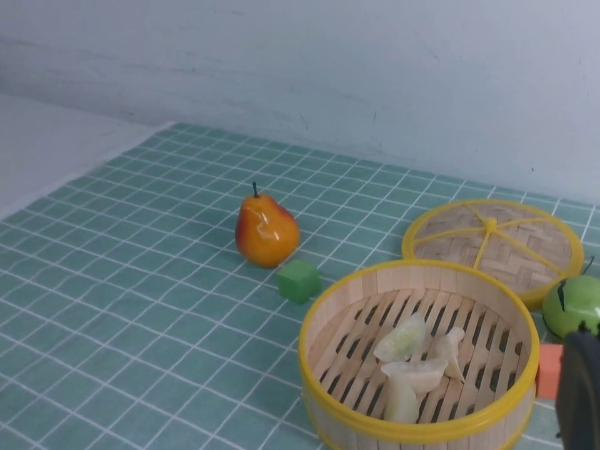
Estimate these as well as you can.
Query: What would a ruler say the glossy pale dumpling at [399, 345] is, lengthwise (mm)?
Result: approx. 56 millimetres
